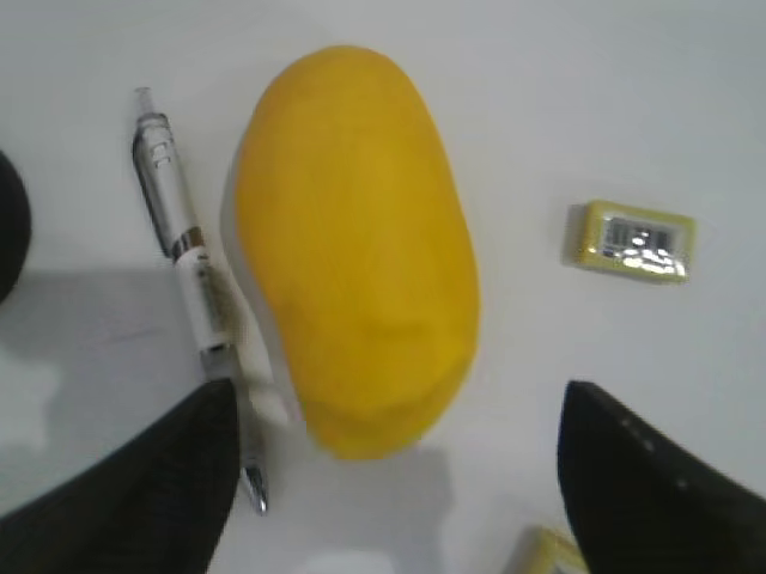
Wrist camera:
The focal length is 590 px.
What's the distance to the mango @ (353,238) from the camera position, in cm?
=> 15.3 centimetres.
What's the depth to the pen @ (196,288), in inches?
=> 7.5 inches.
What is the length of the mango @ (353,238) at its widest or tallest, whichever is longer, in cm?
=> 11.7 centimetres.
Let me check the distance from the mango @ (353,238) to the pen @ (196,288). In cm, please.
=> 6.7 centimetres.
